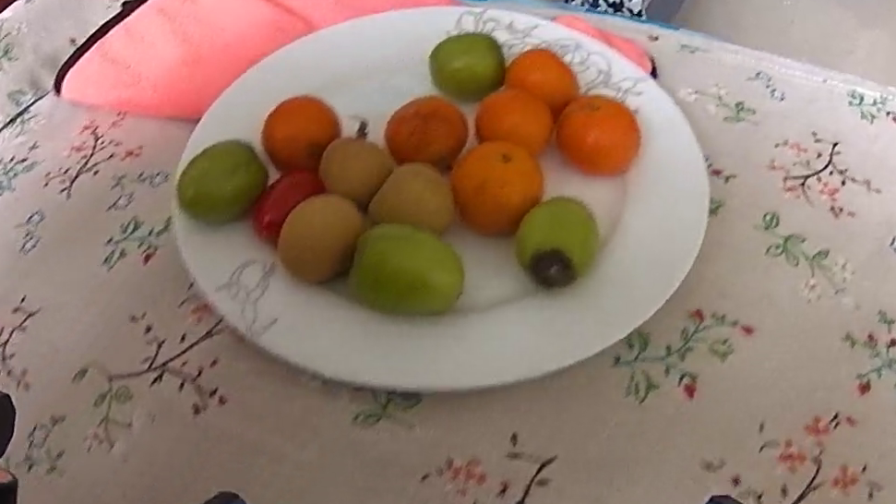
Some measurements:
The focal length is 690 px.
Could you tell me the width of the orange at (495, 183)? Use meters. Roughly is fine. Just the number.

0.03

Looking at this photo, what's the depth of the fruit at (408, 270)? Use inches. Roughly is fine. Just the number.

8

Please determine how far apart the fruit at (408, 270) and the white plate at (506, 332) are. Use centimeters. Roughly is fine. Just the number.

4

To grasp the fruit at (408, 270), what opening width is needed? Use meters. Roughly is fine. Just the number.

0.03

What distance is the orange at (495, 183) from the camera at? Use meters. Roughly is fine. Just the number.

0.23

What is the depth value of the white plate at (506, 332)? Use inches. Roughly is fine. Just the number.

8

